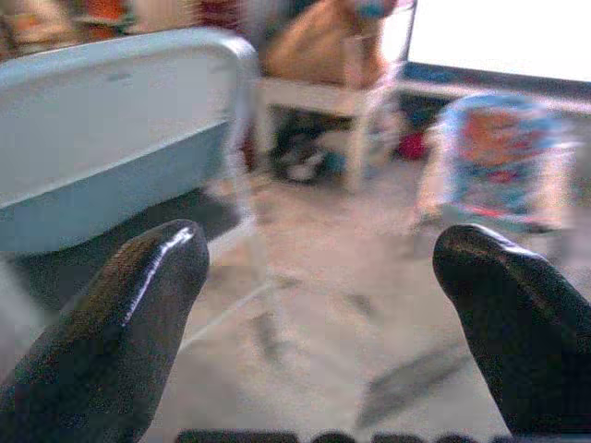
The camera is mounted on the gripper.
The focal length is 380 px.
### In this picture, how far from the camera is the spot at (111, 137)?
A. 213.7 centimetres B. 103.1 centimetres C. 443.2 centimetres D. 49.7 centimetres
D

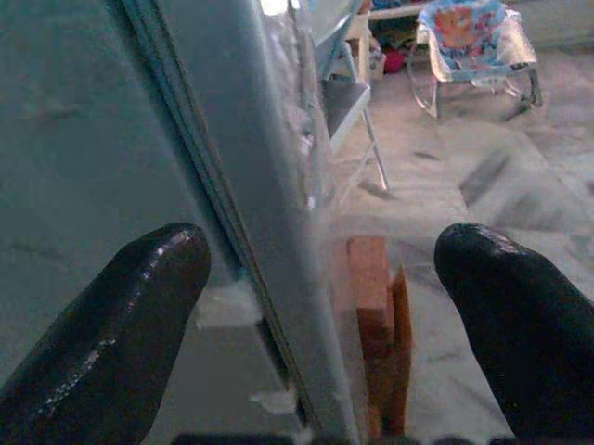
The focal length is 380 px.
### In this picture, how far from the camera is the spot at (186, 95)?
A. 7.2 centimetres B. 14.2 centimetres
B

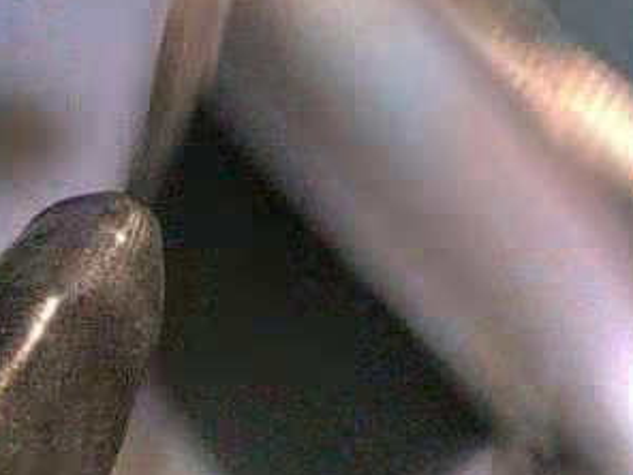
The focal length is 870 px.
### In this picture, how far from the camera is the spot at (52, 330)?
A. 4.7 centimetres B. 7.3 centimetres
B

